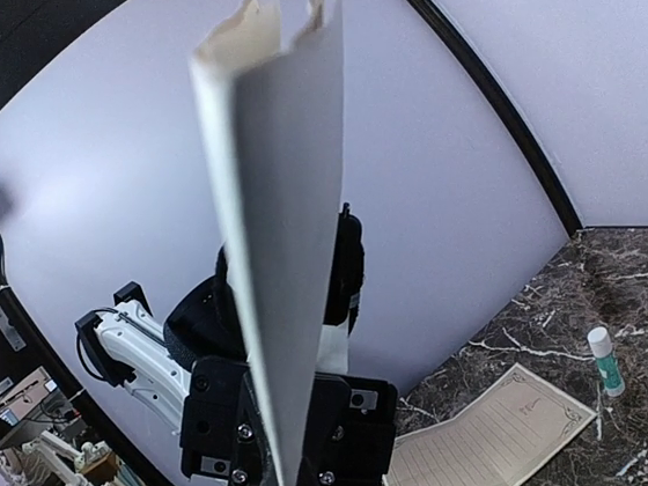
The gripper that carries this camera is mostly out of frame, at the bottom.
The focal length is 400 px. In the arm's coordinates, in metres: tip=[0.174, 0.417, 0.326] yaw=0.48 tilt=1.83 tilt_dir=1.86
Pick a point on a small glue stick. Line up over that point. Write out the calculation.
Small glue stick: at (601, 344)
Spot straight below the gripper: below the image
Gap right in the image ≈ 0.226 m
Gap up in the image ≈ 0.218 m
Image right, in the arm's axes = (cos(yaw), sin(yaw)) = (cos(0.48), sin(0.48)) = (0.887, 0.462)
Image up, in the arm's axes = (-sin(yaw), cos(yaw)) = (-0.462, 0.887)
Move = gap right · image right + gap up · image up = 0.226 · (0.887, 0.462) + 0.218 · (-0.462, 0.887) = (0.100, 0.298) m
Goal = tip + move = (0.174, 0.417) + (0.100, 0.298) = (0.274, 0.715) m
Length of the move = √(0.100² + 0.298²) = 0.314 m
Lined up before moving (within 0.02 m)? 0.314 ≥ 0.02, so no
